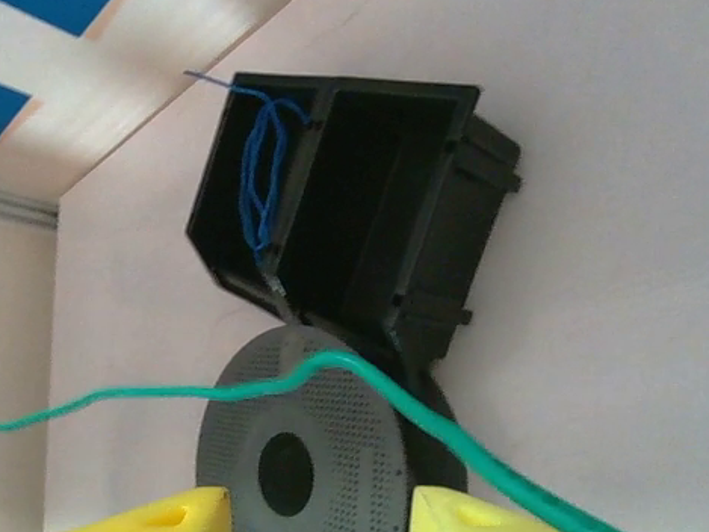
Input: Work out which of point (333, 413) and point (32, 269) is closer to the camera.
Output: point (333, 413)
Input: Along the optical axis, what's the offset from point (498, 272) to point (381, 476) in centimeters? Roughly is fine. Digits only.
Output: -5
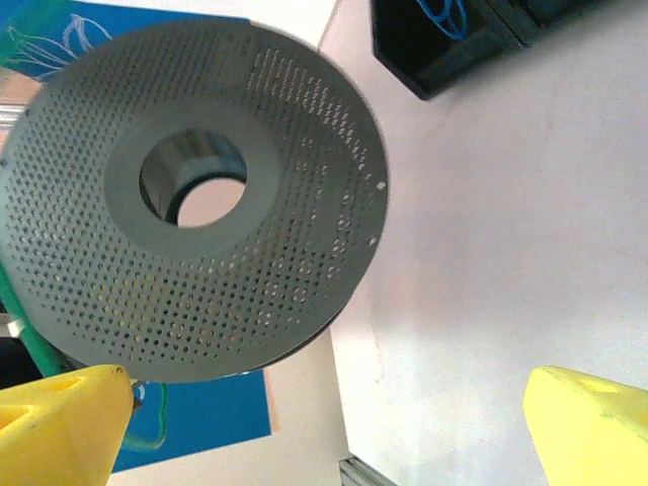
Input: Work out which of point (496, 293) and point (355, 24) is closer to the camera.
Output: point (496, 293)
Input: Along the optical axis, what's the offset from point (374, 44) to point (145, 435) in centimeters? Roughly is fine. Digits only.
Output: 34
